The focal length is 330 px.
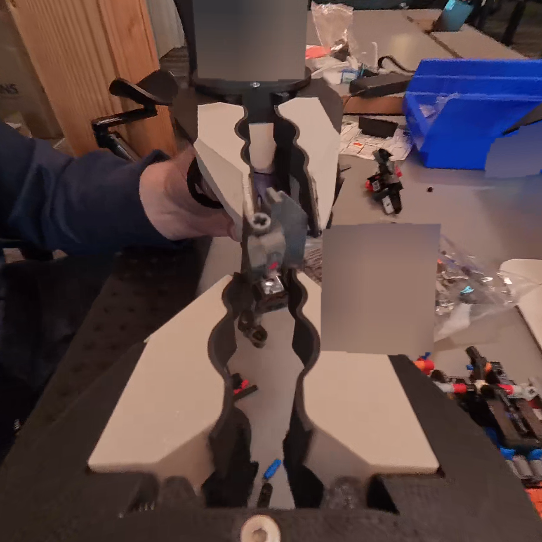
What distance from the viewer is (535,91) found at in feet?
2.121

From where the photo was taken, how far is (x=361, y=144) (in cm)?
62.8

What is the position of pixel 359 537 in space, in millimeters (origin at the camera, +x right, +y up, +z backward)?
(13, -40, -46)

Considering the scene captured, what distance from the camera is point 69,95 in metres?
0.656

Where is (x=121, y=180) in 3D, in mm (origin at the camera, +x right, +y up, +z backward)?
(-156, 92, -357)

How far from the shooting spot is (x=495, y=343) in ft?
1.004

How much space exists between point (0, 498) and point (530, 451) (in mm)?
241

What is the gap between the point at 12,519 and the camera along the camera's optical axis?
0.162 ft

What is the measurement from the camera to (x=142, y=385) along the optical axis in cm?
7.6

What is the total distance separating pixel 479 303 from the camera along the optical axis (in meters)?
0.297

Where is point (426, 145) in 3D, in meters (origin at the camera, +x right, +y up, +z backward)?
(0.235, 0.186, -0.535)

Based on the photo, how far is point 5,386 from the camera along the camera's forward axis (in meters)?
0.293

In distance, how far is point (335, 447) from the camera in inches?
2.50
